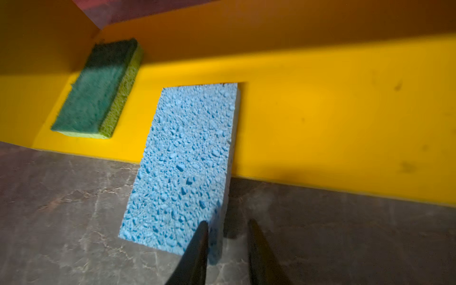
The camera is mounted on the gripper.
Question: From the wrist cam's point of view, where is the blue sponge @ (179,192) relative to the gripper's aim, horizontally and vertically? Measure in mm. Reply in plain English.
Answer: 30 millimeters left and 5 millimeters up in the tool frame.

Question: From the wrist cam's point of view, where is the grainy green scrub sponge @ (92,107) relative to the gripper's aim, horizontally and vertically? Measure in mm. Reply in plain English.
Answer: 133 millimeters left and 40 millimeters up in the tool frame.

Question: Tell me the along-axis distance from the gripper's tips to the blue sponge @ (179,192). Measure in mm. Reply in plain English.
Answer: Estimated 23 millimeters.

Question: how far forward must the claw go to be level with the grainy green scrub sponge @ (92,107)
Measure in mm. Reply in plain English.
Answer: Approximately 100 millimeters.

